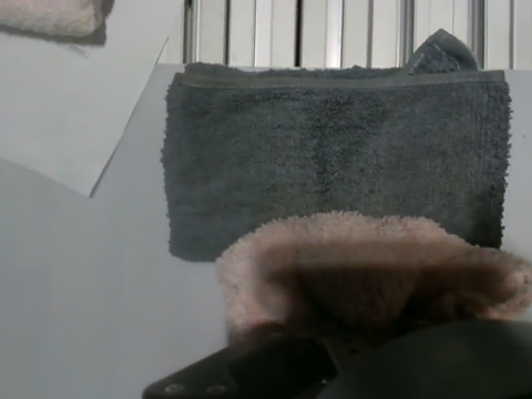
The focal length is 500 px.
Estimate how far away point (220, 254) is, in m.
0.286
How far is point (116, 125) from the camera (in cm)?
32.1
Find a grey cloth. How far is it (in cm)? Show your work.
Position in the image: (296, 142)
Opposite edges: (163, 154), (508, 137)
Span in the image = sqrt((508 - 163)**2 + (154 - 137)**2) = 345 px
Real span ~ 18.3 cm
Distance = focal length * real span / span in the image = 500 * 18.3 / 345 = 26.5 cm
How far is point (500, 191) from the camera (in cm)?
27.0
